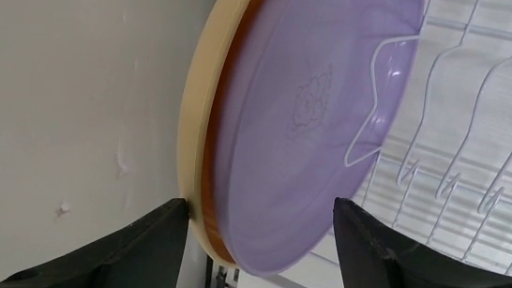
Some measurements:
Assess: does a 8 cm forward motion of the gripper leave the fingertips short of the tan plate located at [220, 27]?
A) Yes
B) No
B
Looking across the image horizontally, which side of the gripper fingers is the tan plate located at [220, 27] on?
A) right
B) left
B
